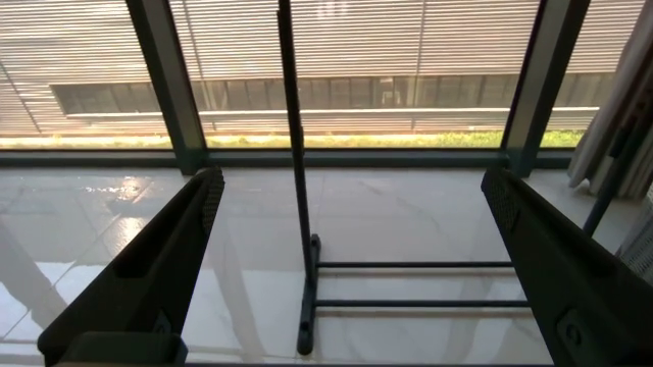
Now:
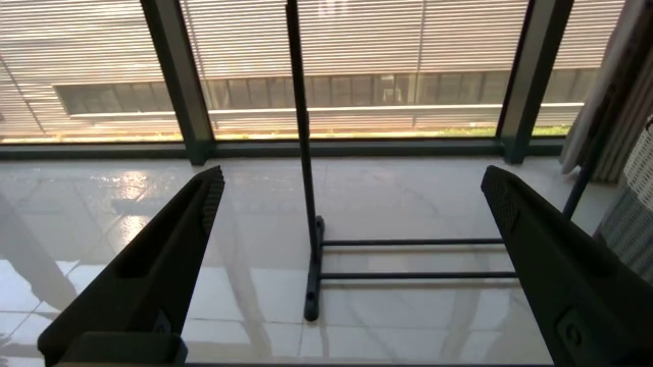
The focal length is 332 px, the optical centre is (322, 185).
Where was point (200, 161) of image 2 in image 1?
[191, 171]
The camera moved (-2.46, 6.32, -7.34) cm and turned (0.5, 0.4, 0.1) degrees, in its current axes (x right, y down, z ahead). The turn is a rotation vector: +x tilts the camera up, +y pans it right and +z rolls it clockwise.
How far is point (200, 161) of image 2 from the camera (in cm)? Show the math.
Match in image 1: (191, 171)
Lens distortion: small
With the camera's turn undone = (191, 171) rotated by (-0.5, -0.4, -0.1) degrees = (188, 174)
Disparity in y = 174 - 161 = 13 px
Pixels from centre = 174 - 185 = -11 px
Depth = (focal length · move down - pixels from centre · move ahead) / disparity = (332 · 6.32 - (-11) · (-7.34)) / 13 = (2098.24 - 80.74) / 13 = 2017.5 / 13 = 155.2 cm
